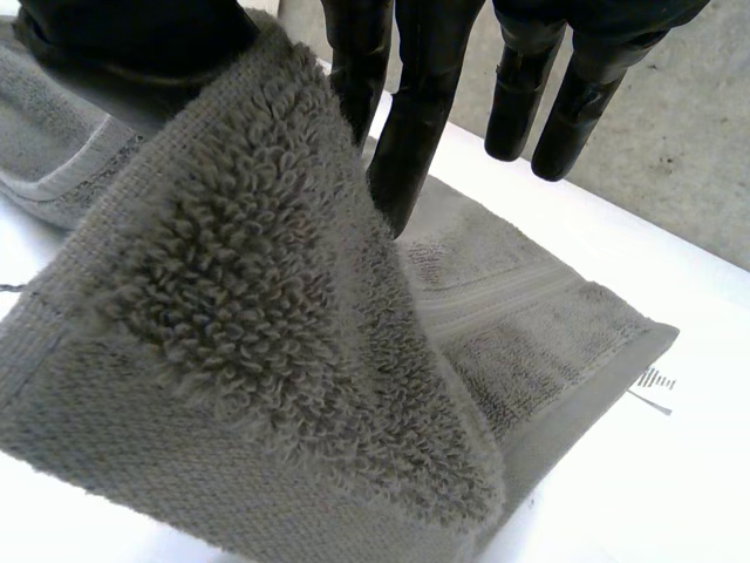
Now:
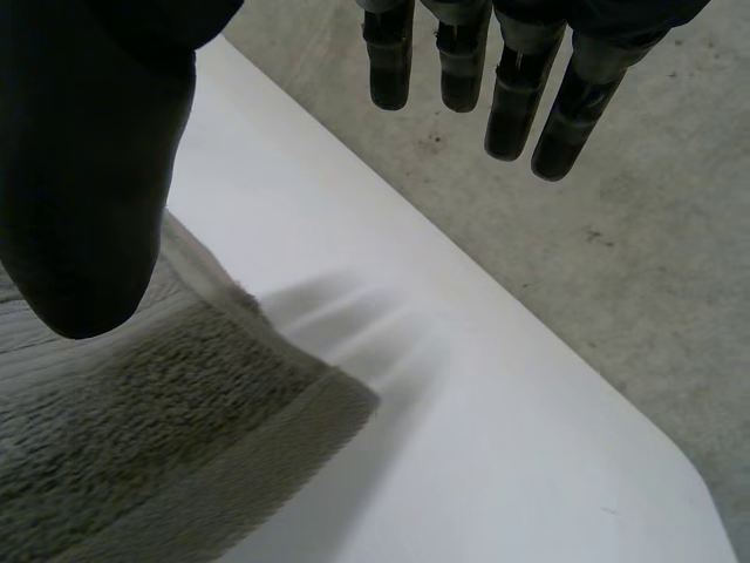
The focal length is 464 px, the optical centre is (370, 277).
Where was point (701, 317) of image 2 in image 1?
out of view
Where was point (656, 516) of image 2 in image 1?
out of view
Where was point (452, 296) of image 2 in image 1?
[733, 302]
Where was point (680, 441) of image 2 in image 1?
out of view
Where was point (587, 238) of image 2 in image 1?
out of view
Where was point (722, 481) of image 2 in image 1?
out of view
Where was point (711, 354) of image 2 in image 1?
out of view
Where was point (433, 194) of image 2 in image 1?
[672, 210]
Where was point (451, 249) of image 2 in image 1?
[706, 257]
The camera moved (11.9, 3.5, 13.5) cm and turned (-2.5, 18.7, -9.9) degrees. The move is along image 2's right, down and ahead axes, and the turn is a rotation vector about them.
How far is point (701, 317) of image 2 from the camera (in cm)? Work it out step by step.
Match in image 1: out of view, so can't triangulate
Depth ≈ 45.9 cm
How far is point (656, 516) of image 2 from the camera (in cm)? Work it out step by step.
Match in image 1: out of view, so can't triangulate
Depth ≈ 34.3 cm
